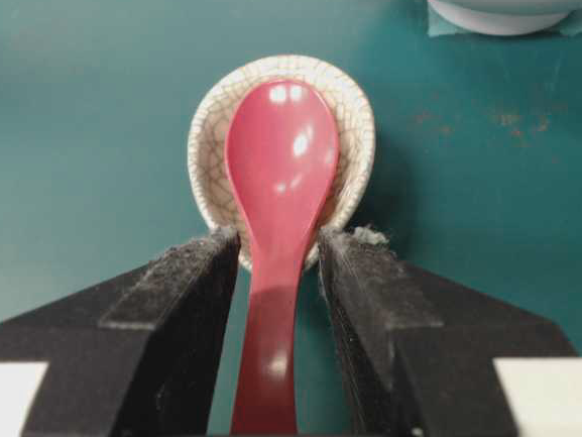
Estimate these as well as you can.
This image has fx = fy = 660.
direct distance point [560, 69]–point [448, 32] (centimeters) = 4.8
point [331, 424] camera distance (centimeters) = 19.1
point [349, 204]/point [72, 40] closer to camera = point [349, 204]
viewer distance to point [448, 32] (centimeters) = 27.7
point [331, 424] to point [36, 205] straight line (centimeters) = 13.8
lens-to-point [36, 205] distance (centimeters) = 24.7
